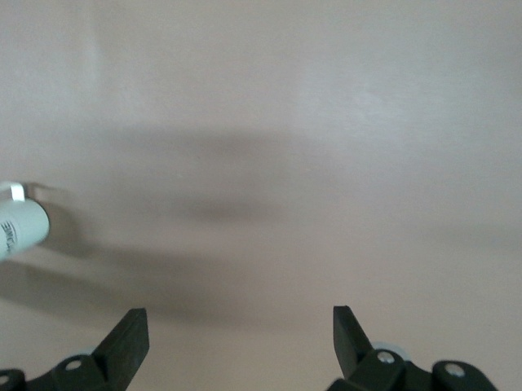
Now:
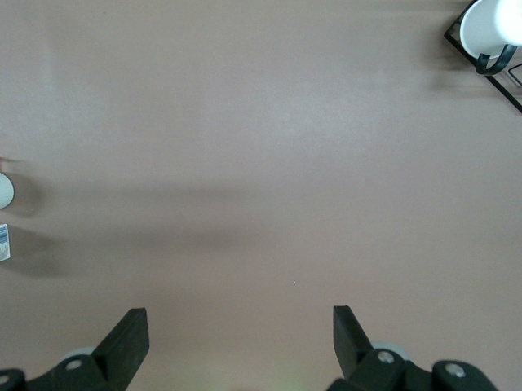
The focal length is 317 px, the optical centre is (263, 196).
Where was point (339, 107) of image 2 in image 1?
[489, 145]
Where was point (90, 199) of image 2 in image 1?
[138, 240]
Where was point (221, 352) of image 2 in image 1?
out of view
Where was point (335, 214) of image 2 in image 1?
[458, 289]
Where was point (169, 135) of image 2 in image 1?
[242, 169]
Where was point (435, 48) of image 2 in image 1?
out of view
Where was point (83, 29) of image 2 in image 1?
[137, 22]
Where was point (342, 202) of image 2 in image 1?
[470, 274]
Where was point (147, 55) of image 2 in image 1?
[220, 60]
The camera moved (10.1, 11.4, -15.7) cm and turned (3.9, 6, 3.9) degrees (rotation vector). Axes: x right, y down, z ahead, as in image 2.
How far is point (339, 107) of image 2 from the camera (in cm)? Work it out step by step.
Match in image 1: (489, 145)
Lens distortion: small
With the camera's turn undone = (489, 145) rotated by (-3.9, -6, -3.9) degrees = (438, 156)
Parallax in x = 438 - 339 = 99 px
Pixels from centre = 438 - 263 = 175 px
Depth = (focal length * move right - pixels from centre * move ahead) / parallax = (317 * 10.1 - 175 * (-15.7)) / 99 = (3201.7 - (-2747.5)) / 99 = 5949.2 / 99 = 60.1 cm
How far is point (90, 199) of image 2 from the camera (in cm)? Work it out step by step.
Match in image 1: (138, 240)
Lens distortion: small
With the camera's turn undone = (138, 240) rotated by (-3.9, -6, -3.9) degrees = (100, 275)
Parallax in y = 275 - 199 = 76 px
Pixels from centre = 275 - 196 = 79 px
Depth = (focal length * move down - pixels from centre * move ahead) / parallax = (317 * 11.4 - 79 * (-15.7)) / 76 = (3613.8 - (-1240.3)) / 76 = 4854.1 / 76 = 63.9 cm
